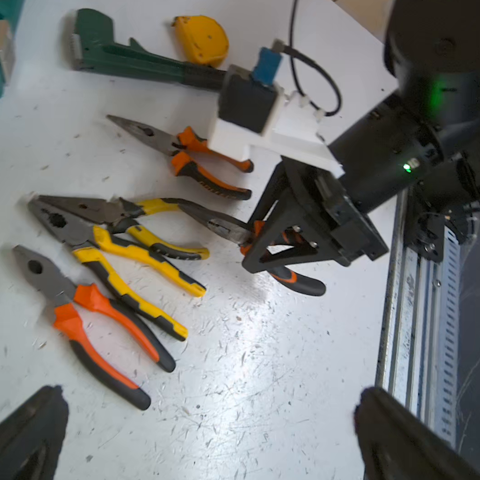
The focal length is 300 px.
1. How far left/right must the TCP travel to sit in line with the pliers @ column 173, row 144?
4.0 centimeters to the left, roughly.
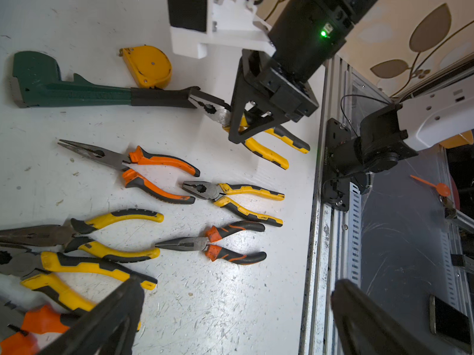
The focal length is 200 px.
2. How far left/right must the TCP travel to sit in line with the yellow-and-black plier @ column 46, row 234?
19.9 centimeters to the left, roughly.
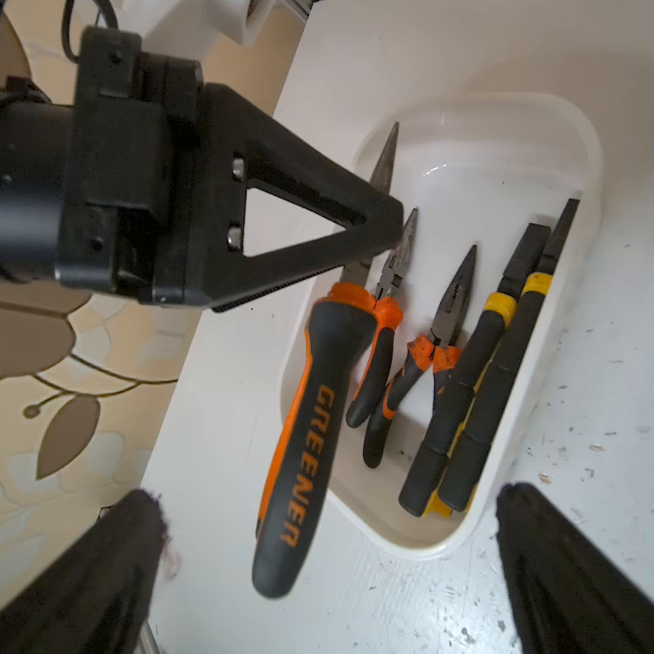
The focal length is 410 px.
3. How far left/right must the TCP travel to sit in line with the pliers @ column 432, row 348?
7.3 centimeters to the right, roughly.
